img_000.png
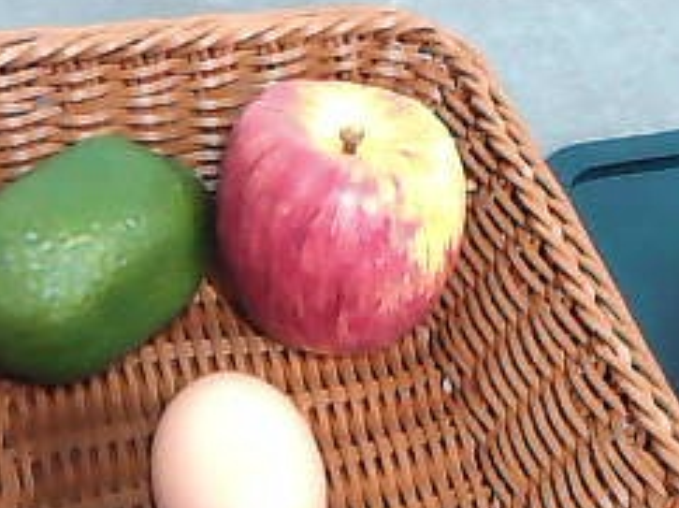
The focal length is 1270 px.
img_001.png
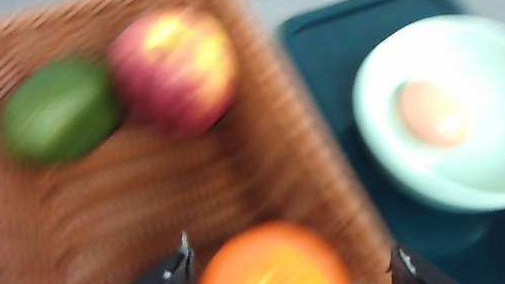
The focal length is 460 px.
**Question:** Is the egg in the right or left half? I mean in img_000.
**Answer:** left

